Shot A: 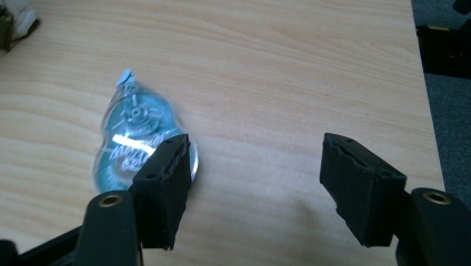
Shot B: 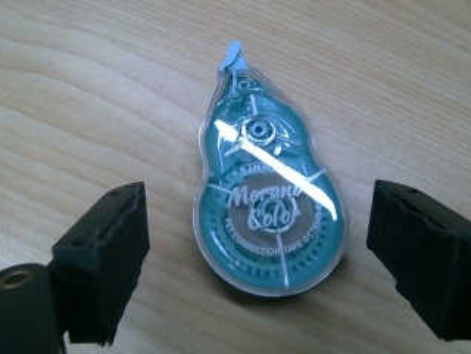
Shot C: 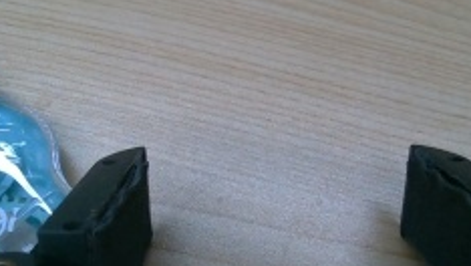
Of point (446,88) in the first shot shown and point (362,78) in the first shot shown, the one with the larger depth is point (446,88) in the first shot shown.
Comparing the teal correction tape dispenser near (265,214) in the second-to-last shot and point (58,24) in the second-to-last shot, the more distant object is point (58,24) in the second-to-last shot.
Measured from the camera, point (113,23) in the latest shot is 15 cm away.
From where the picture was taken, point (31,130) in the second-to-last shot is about 13 cm away.
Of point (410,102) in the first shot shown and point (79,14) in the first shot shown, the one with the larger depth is point (79,14) in the first shot shown.
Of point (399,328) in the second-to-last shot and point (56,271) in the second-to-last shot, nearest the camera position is point (56,271) in the second-to-last shot.
